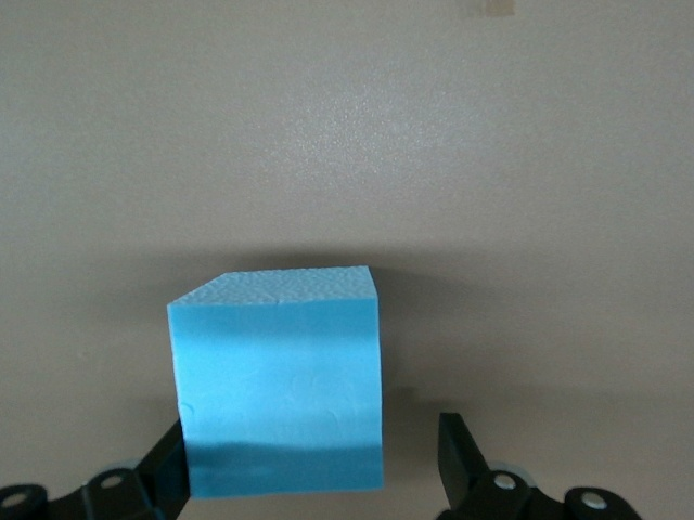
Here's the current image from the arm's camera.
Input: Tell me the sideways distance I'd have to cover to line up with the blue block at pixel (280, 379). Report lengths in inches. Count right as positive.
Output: -0.3
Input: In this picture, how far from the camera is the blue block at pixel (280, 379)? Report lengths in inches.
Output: 4.6
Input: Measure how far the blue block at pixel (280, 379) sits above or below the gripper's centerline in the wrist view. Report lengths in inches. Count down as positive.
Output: -1.4
